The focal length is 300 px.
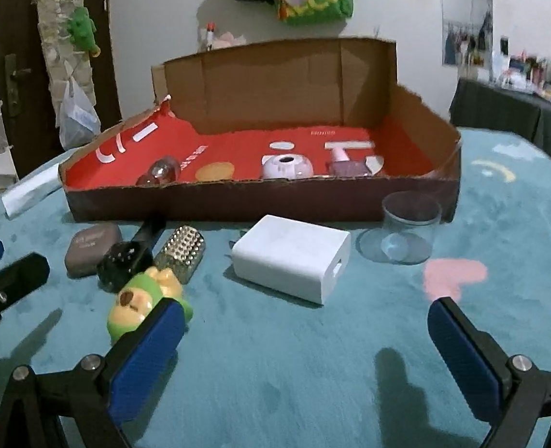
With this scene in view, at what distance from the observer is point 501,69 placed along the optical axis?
0.93m

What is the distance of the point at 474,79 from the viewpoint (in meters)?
1.04

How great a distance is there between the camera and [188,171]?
0.34m

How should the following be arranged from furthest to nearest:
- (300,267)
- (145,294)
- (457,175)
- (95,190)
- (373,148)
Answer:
(373,148) > (95,190) > (457,175) > (300,267) > (145,294)

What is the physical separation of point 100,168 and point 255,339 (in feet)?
0.92

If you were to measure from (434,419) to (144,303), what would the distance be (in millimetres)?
138

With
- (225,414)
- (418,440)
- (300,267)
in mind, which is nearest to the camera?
(418,440)

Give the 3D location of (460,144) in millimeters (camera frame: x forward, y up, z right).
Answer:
(163, 52, 122)

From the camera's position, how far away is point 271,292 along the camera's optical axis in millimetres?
170

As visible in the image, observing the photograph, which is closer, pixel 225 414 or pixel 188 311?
pixel 225 414

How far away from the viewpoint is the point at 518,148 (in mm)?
339

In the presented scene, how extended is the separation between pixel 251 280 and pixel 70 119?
1.30 m

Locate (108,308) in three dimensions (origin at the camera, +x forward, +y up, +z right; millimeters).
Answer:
(167, -55, -110)

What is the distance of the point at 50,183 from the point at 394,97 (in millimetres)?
512

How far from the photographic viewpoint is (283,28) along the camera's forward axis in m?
1.16

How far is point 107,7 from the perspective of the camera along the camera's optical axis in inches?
44.72

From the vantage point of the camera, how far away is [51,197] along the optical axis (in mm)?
340

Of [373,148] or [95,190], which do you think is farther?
[373,148]

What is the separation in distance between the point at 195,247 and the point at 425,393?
6.07 inches

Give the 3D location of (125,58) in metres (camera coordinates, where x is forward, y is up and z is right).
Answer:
(1.327, 0.911, -0.875)

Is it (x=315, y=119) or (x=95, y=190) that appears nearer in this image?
(x=95, y=190)

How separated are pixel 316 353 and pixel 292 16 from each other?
4.188 feet

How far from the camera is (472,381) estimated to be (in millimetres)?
64
